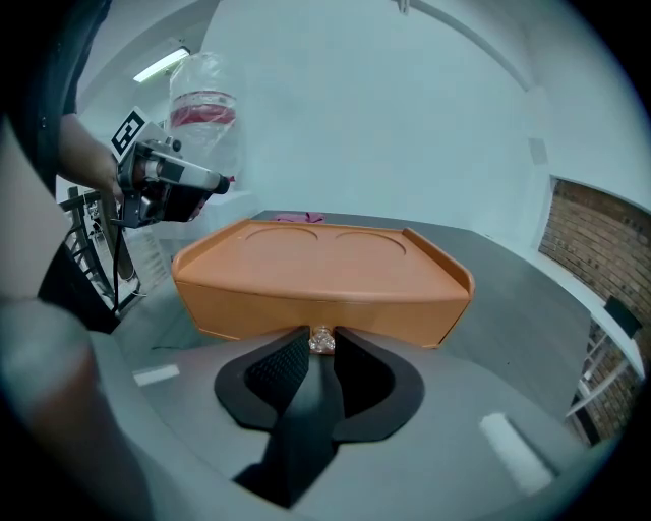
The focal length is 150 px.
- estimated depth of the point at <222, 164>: 0.371m
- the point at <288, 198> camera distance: 0.638m
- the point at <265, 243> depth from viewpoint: 0.153m
